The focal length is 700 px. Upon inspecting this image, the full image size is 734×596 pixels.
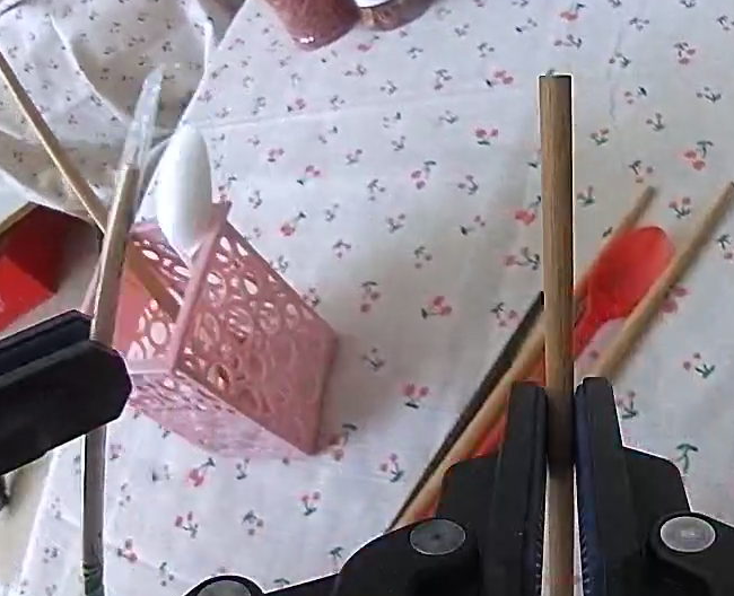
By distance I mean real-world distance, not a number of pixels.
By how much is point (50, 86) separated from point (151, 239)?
537mm

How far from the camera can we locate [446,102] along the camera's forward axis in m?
0.402

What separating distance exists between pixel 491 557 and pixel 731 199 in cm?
25.7

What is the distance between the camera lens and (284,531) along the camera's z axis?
308 mm

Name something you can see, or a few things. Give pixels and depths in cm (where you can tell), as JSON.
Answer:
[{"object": "pink basket", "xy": [221, 344], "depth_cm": 27.6}, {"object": "single wooden chopstick", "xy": [557, 220]}, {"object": "red spoon", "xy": [628, 265], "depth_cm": 27.7}]

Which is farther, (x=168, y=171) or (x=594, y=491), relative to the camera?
(x=168, y=171)

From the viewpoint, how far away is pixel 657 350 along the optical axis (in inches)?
10.29

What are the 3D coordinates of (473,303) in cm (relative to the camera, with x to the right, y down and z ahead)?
(4.9, 0.2, 31.9)

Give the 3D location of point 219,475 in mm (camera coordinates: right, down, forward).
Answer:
(-78, 90, 343)

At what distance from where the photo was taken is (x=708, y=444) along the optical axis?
23.1 centimetres

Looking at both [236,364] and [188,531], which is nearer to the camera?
[236,364]

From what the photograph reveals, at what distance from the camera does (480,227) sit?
1.119ft

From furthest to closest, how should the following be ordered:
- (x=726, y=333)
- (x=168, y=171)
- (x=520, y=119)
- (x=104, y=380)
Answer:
1. (x=520, y=119)
2. (x=168, y=171)
3. (x=726, y=333)
4. (x=104, y=380)

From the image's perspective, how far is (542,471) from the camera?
9.7cm

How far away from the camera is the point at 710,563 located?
0.071 meters

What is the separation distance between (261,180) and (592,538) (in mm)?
393

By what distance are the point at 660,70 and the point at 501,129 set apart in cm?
9.3

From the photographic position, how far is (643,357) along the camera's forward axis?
0.263 metres
